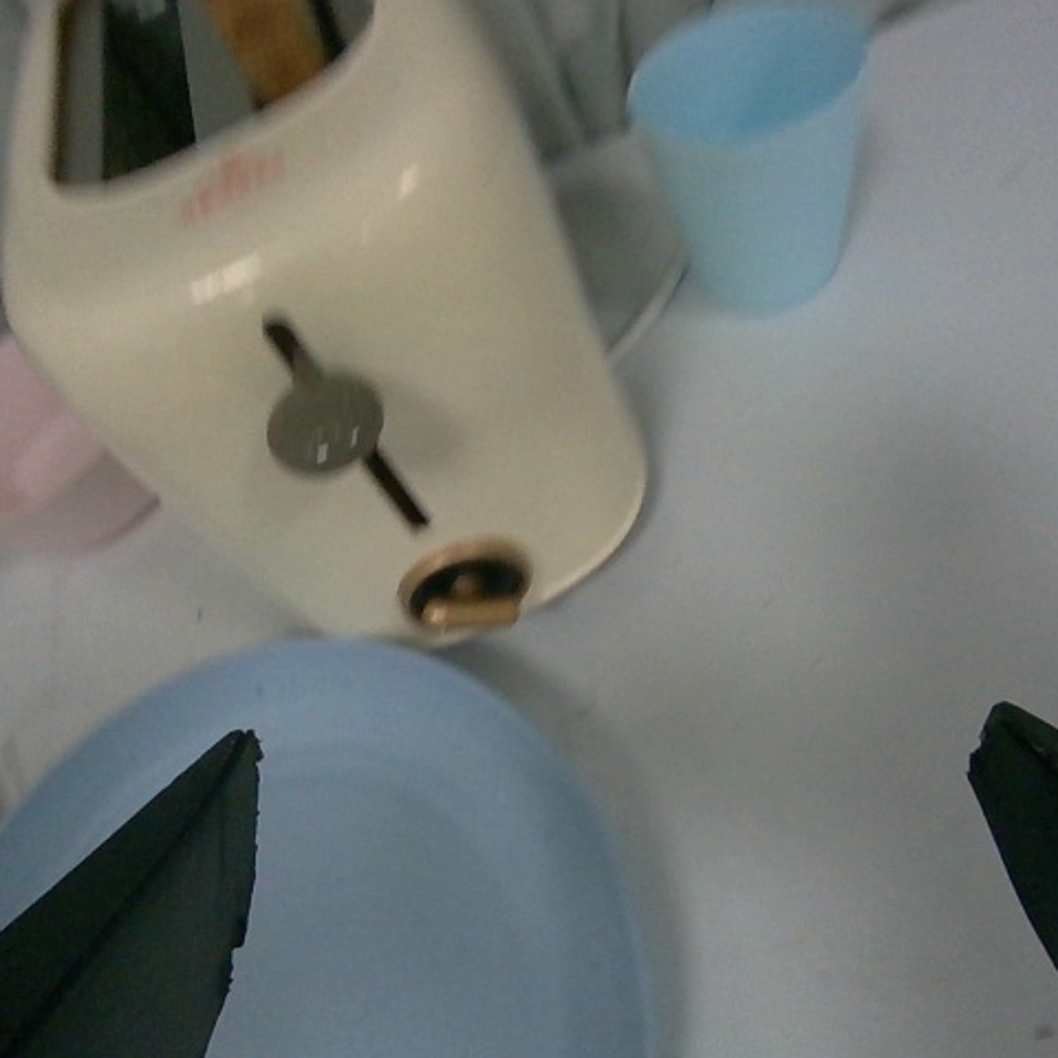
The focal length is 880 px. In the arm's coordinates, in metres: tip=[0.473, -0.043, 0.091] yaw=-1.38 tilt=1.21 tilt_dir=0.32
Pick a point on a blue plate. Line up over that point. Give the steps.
Blue plate: at (441, 902)
Where the gripper would land: (736, 1009)
Gap right in the picture: about -0.080 m
Gap up in the picture: about 0.031 m
Picture right, in the arm's axes = (cos(yaw), sin(yaw)) = (cos(-1.38), sin(-1.38)) = (0.190, -0.982)
Picture up, in the arm's axes = (-sin(yaw), cos(yaw)) = (0.982, 0.190)
Move = gap right * picture right + gap up * picture up = -0.080 * (0.190, -0.982) + 0.031 * (0.982, 0.190) = (0.015, 0.084) m
Target = tip + move = (0.473, -0.043) + (0.015, 0.084) = (0.488, 0.041) m
Distance to move = sqrt(0.015^2 + 0.084^2) = 0.085 m
Lined up already (within 0.02 m)? 0.085 >= 0.02, so no
